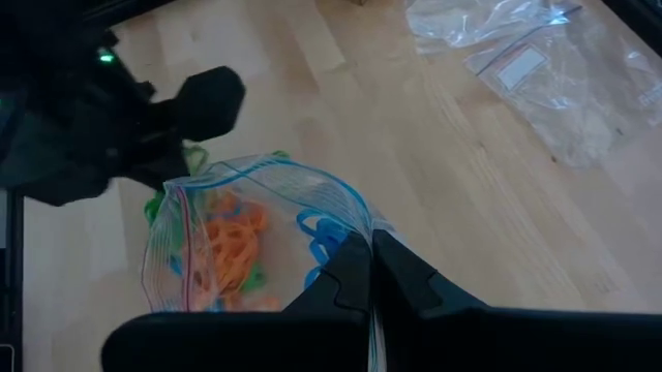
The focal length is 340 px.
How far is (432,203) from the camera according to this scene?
1.064ft

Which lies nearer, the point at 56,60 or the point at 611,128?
the point at 56,60

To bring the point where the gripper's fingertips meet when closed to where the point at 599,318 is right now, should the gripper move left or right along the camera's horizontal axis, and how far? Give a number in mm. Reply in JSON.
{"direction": "right", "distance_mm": 17}

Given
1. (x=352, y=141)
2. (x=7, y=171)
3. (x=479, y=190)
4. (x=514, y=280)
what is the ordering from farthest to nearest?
(x=352, y=141) > (x=479, y=190) > (x=514, y=280) > (x=7, y=171)

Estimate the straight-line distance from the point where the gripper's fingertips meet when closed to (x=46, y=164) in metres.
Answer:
0.185

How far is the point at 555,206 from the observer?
12.09 inches

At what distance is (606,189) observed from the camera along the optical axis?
306 mm

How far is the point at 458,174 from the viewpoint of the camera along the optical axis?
1.085ft

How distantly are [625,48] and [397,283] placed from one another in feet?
1.464

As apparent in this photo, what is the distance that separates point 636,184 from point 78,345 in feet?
1.801

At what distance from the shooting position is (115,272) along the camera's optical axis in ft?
1.133

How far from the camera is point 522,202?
0.313m

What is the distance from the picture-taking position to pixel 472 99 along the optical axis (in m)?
0.358

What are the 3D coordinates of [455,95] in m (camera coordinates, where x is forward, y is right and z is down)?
(0.363, 0.132, -0.099)

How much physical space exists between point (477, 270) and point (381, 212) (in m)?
0.100

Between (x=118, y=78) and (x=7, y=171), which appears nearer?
(x=7, y=171)

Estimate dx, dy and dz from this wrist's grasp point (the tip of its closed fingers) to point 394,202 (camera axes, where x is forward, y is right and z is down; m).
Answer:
(0.221, 0.049, -0.004)

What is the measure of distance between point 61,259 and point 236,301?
21.1 centimetres

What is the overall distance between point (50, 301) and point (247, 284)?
215mm

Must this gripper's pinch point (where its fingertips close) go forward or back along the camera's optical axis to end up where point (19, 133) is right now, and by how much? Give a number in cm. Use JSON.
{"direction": "forward", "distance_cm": 6.9}

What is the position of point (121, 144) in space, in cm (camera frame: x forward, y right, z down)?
(21.7, -13.8, -2.8)

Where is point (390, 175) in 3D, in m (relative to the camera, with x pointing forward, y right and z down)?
(0.340, 0.057, -0.012)

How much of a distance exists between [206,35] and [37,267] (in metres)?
0.340

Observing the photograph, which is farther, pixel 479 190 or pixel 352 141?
pixel 352 141

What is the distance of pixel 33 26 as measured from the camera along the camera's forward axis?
0.602ft

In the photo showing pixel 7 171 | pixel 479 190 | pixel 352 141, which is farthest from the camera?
pixel 352 141

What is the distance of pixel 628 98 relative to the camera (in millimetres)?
335
